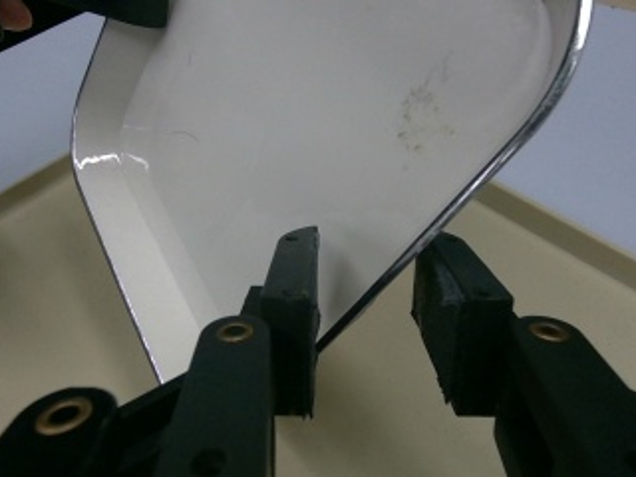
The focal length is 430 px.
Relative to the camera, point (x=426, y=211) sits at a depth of 0.086m.
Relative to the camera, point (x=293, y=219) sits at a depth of 0.120m.
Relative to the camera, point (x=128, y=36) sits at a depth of 0.172m.
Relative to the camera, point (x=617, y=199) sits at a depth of 0.219m.
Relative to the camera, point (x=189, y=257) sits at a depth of 0.164m.
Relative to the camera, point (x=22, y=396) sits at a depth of 0.197m.
